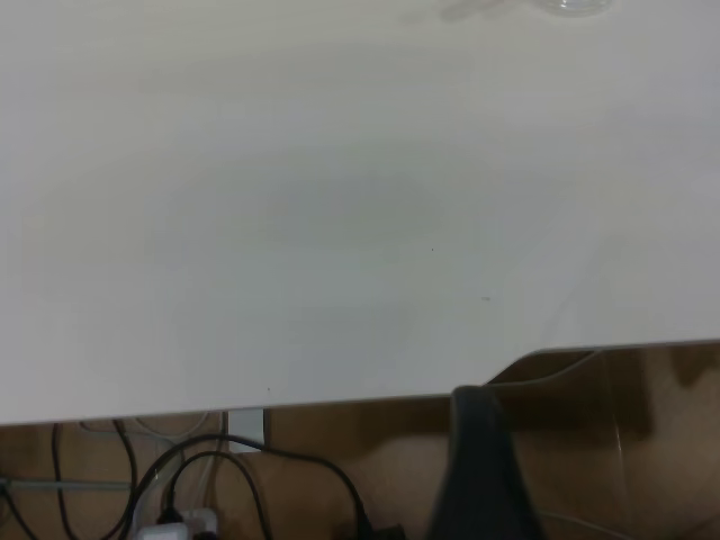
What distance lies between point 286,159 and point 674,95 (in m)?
0.280

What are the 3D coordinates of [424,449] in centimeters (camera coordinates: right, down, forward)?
(10.1, 30.5, 122.5)

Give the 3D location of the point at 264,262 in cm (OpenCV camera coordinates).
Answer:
(-7.0, -1.1, 46.9)

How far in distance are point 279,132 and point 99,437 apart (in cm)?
101.2

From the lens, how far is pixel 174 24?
1.688 ft

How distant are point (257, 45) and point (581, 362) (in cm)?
91.0

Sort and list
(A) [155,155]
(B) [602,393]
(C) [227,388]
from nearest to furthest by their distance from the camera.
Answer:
(C) [227,388]
(A) [155,155]
(B) [602,393]

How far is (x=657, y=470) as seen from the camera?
3.880 ft

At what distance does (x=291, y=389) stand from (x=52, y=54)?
30.4 centimetres

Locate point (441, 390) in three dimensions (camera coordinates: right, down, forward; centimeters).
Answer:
(4.8, 7.3, 44.7)

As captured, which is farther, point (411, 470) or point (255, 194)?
point (411, 470)

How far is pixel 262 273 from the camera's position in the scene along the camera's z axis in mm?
467

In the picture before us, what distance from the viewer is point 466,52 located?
1.665ft

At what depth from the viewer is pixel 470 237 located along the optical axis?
1.549ft

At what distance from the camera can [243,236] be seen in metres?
0.473

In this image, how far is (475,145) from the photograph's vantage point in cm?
48.9

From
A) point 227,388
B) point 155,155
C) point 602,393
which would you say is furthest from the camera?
point 602,393

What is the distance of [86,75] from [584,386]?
98.1 cm

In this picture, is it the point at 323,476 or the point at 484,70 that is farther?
the point at 323,476

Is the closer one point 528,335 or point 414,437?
point 528,335

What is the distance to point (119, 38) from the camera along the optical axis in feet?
1.679

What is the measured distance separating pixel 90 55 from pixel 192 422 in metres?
0.913

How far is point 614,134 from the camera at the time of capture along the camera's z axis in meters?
0.490
